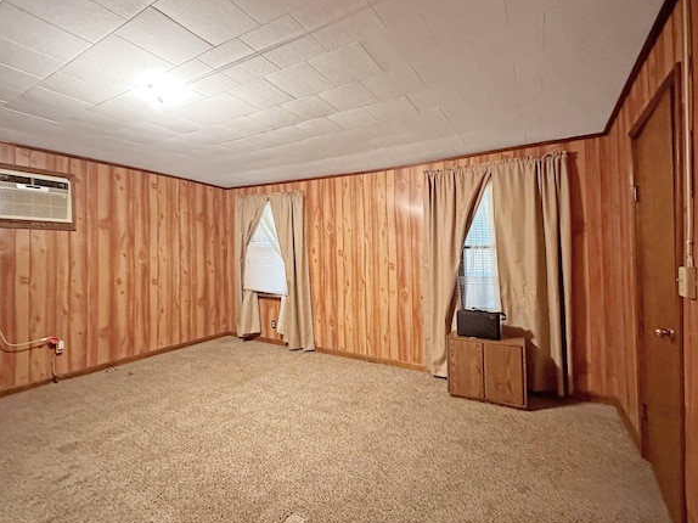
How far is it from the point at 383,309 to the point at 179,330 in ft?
9.24

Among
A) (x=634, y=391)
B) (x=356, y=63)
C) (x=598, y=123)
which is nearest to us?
(x=356, y=63)

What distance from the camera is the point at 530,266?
2.96 metres

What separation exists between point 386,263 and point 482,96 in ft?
6.84

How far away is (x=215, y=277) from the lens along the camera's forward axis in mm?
4957

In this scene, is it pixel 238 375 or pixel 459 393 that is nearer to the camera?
pixel 459 393

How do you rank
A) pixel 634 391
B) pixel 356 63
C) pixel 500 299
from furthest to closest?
pixel 500 299 → pixel 634 391 → pixel 356 63

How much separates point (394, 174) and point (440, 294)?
4.88ft

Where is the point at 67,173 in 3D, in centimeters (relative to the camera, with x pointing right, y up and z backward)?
(-292, 91, -336)

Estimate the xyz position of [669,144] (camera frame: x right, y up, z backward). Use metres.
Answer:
(1.44, 0.53, -1.47)

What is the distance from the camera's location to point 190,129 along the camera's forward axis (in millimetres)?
2641

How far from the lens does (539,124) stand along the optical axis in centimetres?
260

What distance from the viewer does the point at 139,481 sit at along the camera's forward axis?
180cm

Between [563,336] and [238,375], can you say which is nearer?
[563,336]

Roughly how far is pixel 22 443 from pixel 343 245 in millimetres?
3258

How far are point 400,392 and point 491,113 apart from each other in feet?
8.07

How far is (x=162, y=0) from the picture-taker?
1.30 metres

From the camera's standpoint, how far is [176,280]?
14.5ft

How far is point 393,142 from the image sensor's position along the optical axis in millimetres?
2988

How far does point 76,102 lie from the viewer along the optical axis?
215 centimetres

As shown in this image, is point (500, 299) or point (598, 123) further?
point (500, 299)

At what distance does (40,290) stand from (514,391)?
452 centimetres

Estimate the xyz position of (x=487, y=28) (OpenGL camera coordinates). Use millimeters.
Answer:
(626, 1055, -1488)
